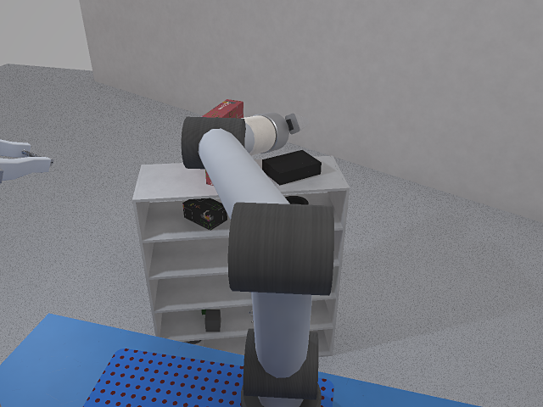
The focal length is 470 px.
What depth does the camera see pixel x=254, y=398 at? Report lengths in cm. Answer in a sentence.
I'd estimate 64.8 cm.
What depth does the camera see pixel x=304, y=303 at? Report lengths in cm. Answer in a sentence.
I'd estimate 47.9 cm.
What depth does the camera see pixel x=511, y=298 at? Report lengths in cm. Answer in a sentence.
I'd estimate 220.5 cm.
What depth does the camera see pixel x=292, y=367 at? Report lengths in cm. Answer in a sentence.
I'd estimate 56.8 cm.
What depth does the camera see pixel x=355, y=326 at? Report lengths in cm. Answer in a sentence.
I'd estimate 205.1 cm.
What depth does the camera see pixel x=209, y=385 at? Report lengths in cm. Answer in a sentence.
I'd estimate 70.6 cm.
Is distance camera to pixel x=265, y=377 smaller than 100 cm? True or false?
True
